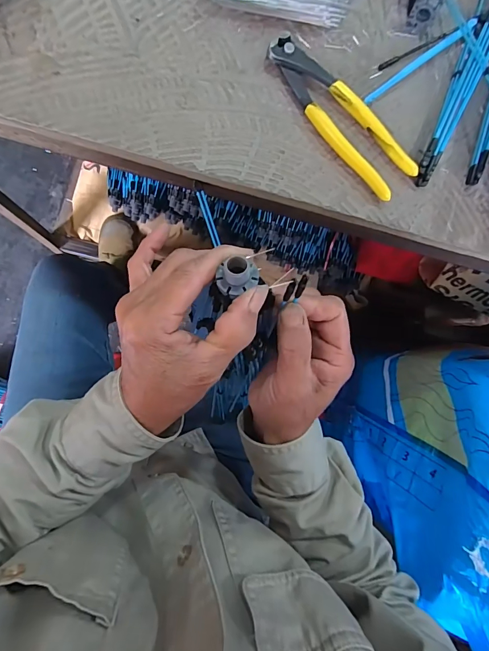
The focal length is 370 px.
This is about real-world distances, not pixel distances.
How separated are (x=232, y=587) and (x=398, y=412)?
1.460 feet

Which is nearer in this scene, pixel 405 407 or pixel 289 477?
pixel 289 477

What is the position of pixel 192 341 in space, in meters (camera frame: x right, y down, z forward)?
(-0.031, 0.009, 0.211)

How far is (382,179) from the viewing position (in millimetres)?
326

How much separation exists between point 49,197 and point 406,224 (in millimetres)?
981

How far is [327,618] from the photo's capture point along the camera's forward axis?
0.713 feet

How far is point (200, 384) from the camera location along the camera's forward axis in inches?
8.26

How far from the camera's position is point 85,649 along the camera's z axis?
6.71 inches

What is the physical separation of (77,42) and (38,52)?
33 millimetres

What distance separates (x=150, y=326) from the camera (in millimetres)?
192

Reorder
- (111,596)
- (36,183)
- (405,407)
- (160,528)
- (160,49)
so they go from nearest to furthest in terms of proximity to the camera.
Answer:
1. (111,596)
2. (160,528)
3. (160,49)
4. (405,407)
5. (36,183)

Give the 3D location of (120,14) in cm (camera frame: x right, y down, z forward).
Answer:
(-10.7, -26.8, 29.8)

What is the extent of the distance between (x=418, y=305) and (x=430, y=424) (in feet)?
1.446

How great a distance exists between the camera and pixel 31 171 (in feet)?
3.172

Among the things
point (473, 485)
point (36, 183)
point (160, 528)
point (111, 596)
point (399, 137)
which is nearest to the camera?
point (111, 596)

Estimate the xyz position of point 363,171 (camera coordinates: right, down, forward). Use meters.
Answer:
(0.103, -0.136, 0.325)

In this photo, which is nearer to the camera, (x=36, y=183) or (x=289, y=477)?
(x=289, y=477)

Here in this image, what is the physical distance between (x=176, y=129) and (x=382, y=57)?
0.205 metres

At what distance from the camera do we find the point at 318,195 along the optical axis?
321mm

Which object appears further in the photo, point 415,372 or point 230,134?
point 415,372

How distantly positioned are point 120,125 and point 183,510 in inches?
12.10

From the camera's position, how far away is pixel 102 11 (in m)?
0.296

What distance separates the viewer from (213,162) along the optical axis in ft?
1.006
